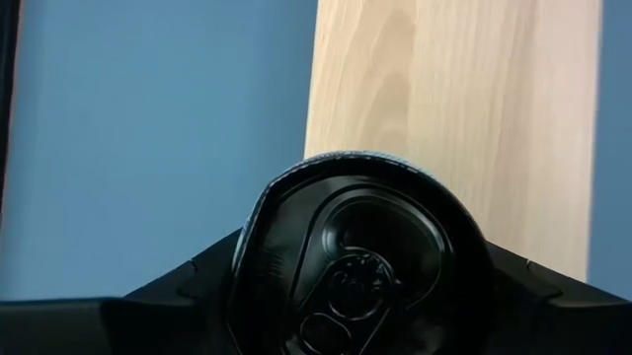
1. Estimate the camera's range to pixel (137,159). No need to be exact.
Roughly 28 cm
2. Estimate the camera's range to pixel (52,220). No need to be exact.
Roughly 28 cm
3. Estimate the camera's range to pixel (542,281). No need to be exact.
Roughly 6 cm
